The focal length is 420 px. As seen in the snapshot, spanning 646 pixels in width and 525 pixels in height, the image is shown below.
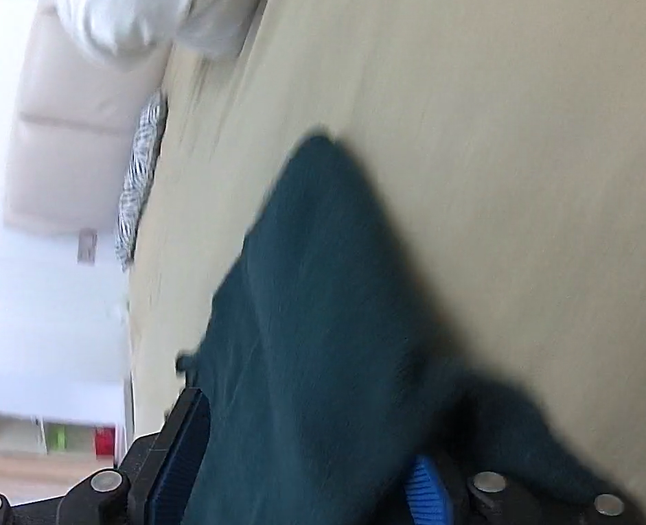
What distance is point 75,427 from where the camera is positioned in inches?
76.77

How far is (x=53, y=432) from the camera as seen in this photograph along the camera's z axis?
1898mm

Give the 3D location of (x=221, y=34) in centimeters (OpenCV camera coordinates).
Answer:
(-10.1, -23.6, 37.7)

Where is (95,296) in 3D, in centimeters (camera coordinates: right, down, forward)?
(-104.4, 13.7, 172.7)

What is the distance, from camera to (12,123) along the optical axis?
4.159ft

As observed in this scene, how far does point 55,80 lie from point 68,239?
712 millimetres

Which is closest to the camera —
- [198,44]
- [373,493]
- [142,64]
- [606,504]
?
[606,504]

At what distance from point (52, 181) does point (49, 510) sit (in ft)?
5.272

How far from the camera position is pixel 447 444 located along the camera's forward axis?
91mm

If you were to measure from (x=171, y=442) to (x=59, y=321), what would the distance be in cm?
201.5

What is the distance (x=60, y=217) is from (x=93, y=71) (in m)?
0.570

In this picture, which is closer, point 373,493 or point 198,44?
point 373,493

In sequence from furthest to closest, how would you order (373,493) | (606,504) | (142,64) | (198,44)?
(142,64)
(198,44)
(373,493)
(606,504)

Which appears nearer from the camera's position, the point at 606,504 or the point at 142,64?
the point at 606,504

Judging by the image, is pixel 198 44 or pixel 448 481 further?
pixel 198 44

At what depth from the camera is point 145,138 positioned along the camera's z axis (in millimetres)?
1087

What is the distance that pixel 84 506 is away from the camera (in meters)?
0.056

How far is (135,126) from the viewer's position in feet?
4.358

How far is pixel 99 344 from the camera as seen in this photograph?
1.792 m

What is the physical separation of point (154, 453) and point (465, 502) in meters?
0.066

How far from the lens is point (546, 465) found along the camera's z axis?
7.1 centimetres

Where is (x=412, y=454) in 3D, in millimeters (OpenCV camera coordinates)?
(21, 44, 89)

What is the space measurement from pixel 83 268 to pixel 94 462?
1.194 m
